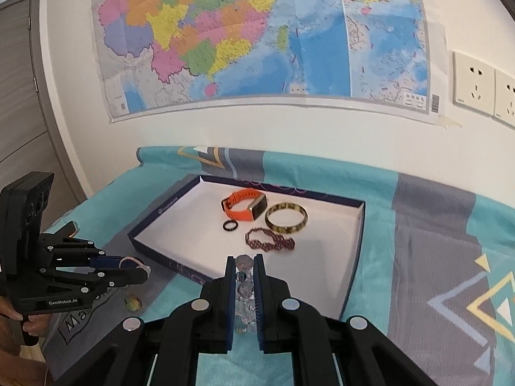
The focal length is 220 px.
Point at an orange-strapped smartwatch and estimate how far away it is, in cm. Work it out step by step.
Pixel: (258, 205)
Edges: (225, 212), (266, 198)
Size in pixels = sqrt((266 - 225)^2 + (212 - 198)^2) = 43 px
Real size ≈ 6.5 cm
Depth = focal length * real size / size in pixels = 220 * 6.5 / 43 = 33.3 cm
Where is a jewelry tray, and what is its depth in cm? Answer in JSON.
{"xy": [182, 235], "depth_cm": 32.1}
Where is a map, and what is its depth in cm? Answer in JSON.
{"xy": [184, 32], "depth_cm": 34.5}
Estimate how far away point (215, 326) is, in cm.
6.9
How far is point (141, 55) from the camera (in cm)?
43.4
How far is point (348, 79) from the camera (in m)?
0.27
